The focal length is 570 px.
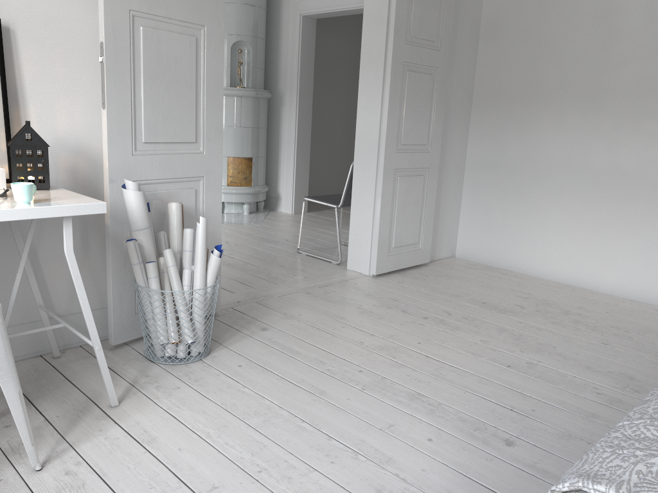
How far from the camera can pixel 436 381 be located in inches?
98.0

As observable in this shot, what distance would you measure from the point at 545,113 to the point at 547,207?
0.69 metres

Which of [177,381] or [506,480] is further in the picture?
[177,381]

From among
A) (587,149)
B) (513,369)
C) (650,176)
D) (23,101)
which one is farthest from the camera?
(587,149)

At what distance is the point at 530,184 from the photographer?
4347mm

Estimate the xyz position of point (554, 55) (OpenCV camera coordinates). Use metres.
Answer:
(1.63, -1.36, 4.10)

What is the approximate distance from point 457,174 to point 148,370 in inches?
122

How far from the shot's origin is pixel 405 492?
1.73 meters

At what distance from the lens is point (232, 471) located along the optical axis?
178 cm

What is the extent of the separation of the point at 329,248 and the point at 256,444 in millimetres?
3059

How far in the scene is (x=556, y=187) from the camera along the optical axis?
4.21 m

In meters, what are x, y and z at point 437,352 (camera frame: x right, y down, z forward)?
(0.53, 0.53, 2.81)

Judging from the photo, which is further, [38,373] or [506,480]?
[38,373]

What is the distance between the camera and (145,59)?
2.48 meters

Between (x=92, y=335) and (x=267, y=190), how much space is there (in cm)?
453

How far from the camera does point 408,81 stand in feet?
12.8

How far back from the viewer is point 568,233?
13.7ft

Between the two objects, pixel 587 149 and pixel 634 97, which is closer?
pixel 634 97

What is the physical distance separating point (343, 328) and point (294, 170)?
359 cm

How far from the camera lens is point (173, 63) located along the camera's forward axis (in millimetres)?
2605

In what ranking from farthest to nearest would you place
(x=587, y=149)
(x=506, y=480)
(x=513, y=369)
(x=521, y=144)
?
1. (x=521, y=144)
2. (x=587, y=149)
3. (x=513, y=369)
4. (x=506, y=480)

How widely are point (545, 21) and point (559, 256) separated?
1.72 meters

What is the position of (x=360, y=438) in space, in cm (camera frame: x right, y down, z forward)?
(11, 68, 200)
